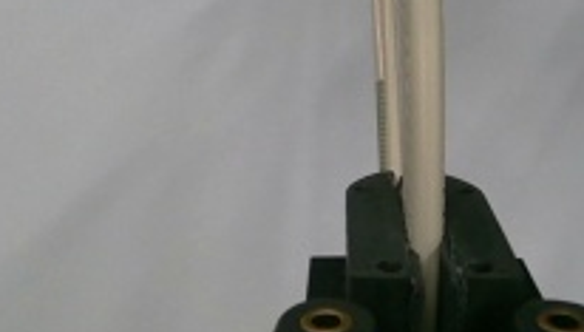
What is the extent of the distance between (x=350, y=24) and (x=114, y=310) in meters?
0.203

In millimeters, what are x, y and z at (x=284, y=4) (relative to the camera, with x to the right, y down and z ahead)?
(-3, -94, 364)

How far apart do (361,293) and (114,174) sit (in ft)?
0.733

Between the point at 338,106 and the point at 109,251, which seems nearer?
the point at 109,251

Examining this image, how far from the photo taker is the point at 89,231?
0.863 ft

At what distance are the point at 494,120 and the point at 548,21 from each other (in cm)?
9.4

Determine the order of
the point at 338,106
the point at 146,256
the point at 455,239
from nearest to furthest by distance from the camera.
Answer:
the point at 455,239 → the point at 146,256 → the point at 338,106

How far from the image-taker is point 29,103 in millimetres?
313

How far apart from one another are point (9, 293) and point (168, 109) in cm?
11.1

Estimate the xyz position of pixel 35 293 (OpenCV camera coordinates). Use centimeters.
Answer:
(-9.8, 4.9, 24.4)

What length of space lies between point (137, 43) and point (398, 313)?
29.4 centimetres

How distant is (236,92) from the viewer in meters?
0.316

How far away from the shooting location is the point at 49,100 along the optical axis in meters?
0.314

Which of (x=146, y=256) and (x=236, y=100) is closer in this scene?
(x=146, y=256)

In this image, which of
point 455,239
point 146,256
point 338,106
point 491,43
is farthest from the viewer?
point 491,43

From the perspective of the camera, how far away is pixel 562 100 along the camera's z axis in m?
0.307

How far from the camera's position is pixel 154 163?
28.6cm

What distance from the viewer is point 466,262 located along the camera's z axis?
77 millimetres

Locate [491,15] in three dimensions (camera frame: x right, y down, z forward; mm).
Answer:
(118, -88, 355)

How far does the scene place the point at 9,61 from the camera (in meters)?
0.333

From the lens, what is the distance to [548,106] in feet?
1.003

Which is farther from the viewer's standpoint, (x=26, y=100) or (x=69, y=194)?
(x=26, y=100)
